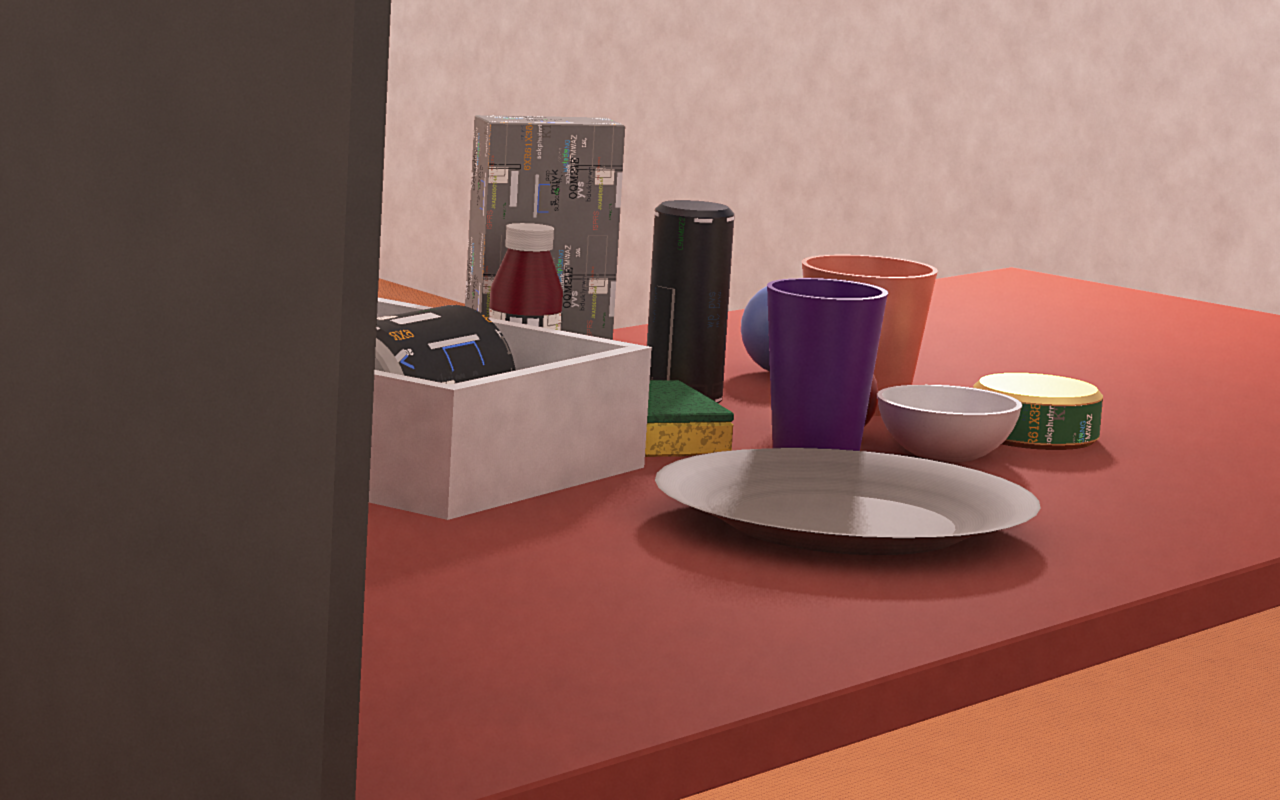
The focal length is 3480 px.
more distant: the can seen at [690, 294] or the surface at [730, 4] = surface at [730, 4]
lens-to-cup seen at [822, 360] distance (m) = 2.12
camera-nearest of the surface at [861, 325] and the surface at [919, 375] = surface at [861, 325]
